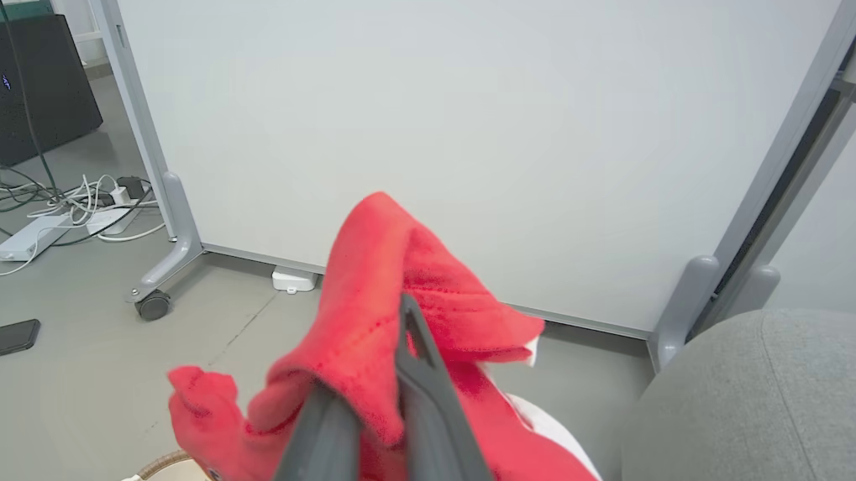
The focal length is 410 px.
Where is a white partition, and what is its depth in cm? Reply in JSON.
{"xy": [440, 112], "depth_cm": 58.5}
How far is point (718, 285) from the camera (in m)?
0.623
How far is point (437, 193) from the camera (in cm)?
66.1
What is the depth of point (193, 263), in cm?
99.0
